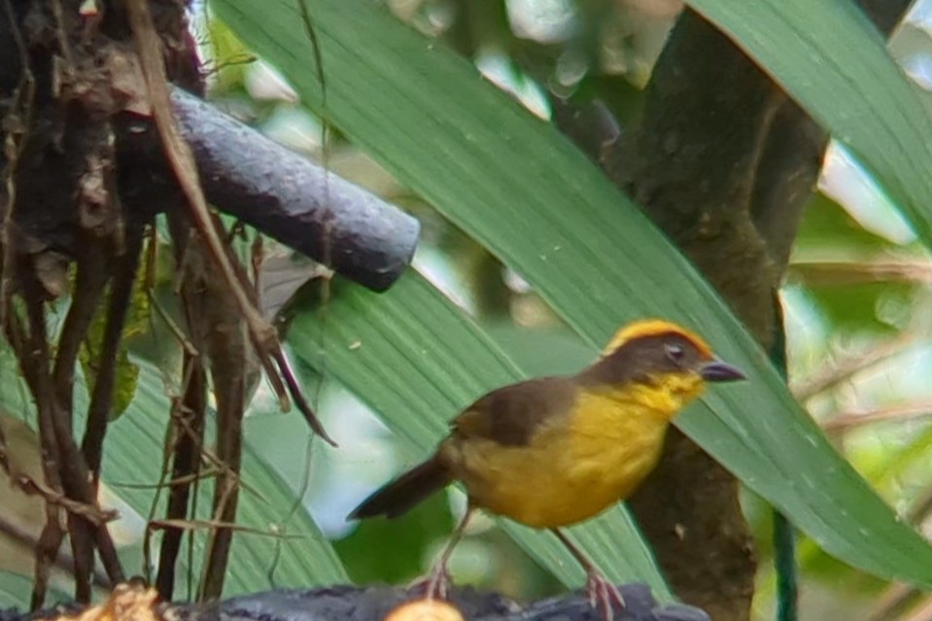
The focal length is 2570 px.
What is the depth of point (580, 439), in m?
1.015
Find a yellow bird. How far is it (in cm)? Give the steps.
Location: (562, 442)
Edges: (349, 515), (712, 358)
Size in the image = √((712 - 349)² + (515 - 358)²) = 395 px
True size ≈ 16.0 cm
Distance from the camera = focal length × true size / size in the image = 2570 × 16.0 / 395 = 104.1 cm
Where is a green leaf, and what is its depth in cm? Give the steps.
Location: (442, 383)
Edges: (333, 292), (670, 600)
Size in the image = √((670 - 333)² + (600 - 292)²) = 457 px
True size ≈ 17.7 cm
Distance from the camera = focal length × true size / size in the image = 2570 × 17.7 / 457 = 99.5 cm
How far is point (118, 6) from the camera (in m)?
0.840
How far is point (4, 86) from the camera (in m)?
0.832
